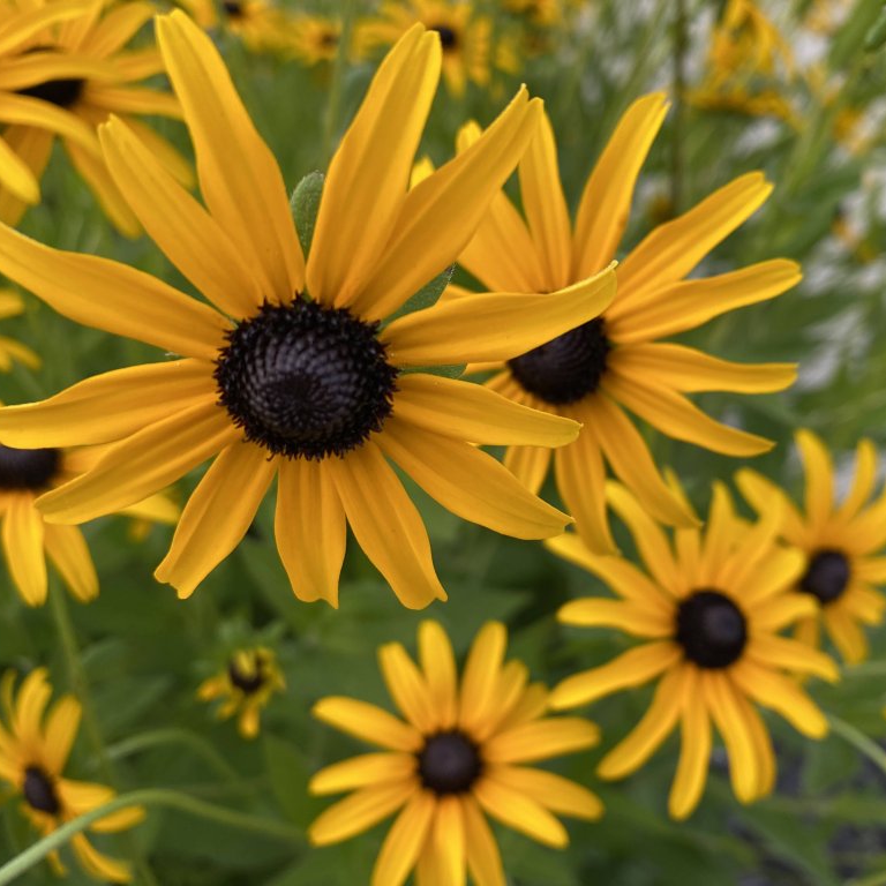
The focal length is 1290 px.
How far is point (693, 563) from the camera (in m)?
0.237
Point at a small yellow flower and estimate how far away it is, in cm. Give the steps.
Position in the image: (700, 643)
Edges: (622, 487), (741, 801)
Size in pixels = √((741 - 622)² + (801 - 487)²) = 336 px
Actual size ≈ 5.9 cm
Depth = focal length · actual size / size in pixels = 1290 · 5.9 / 336 = 22.7 cm
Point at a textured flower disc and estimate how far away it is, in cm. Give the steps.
Position in the image: (305, 380)
Edges: (217, 365), (392, 393)
Size in pixels = √((392 - 217)² + (393 - 365)²) = 177 px
Actual size ≈ 1.9 cm
Depth = focal length · actual size / size in pixels = 1290 · 1.9 / 177 = 13.8 cm
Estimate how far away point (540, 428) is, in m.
0.135
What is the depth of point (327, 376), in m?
0.137
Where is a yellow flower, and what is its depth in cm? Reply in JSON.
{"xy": [297, 339], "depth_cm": 14.0}
